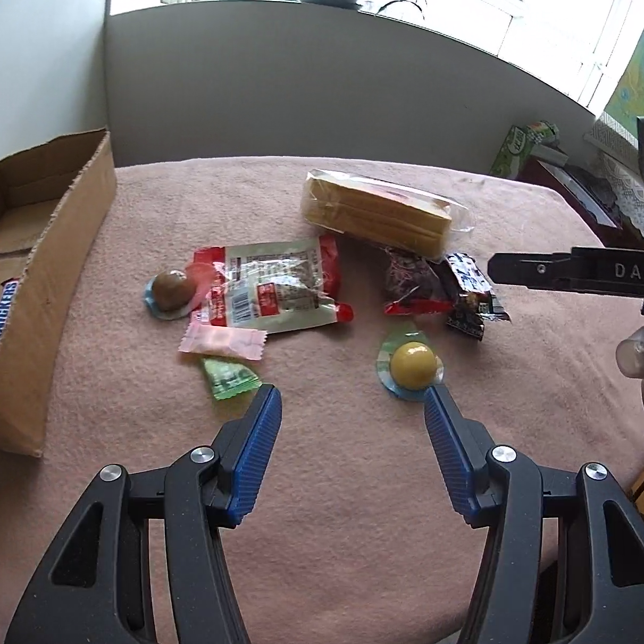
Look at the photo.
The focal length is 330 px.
Question: How much jaw opening does the round yellow candy require? Tell me briefly.
Answer: About 1.1 inches.

Question: Distance of the brown ball sweet seen at x=174, y=287 from the lens? Tell me briefly.
Answer: 7.0 inches, roughly.

Question: Please report the distance between the lens and the red-and-white packet seen at x=284, y=285. Tell me briefly.
Answer: Roughly 7.7 inches.

